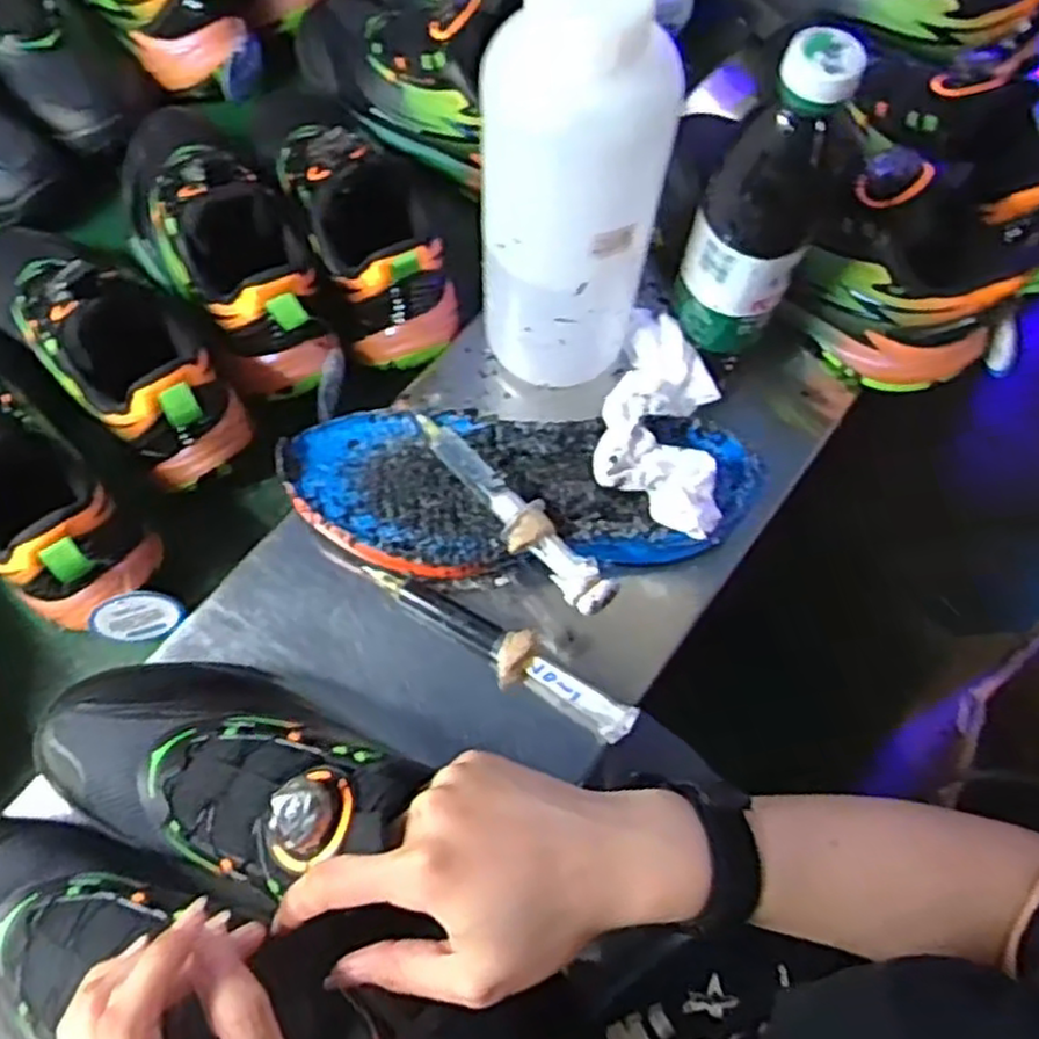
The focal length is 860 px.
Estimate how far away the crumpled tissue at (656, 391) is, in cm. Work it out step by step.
Endpoints: (663, 312), (667, 528)
Physical span ≈ 13.0 cm
Span in the image = √((667 − 663)² + (528 − 312)²) = 216 px
Distance = focal length × physical span ÷ span in the image = 860 × 13.0 ÷ 216 = 51.8 cm
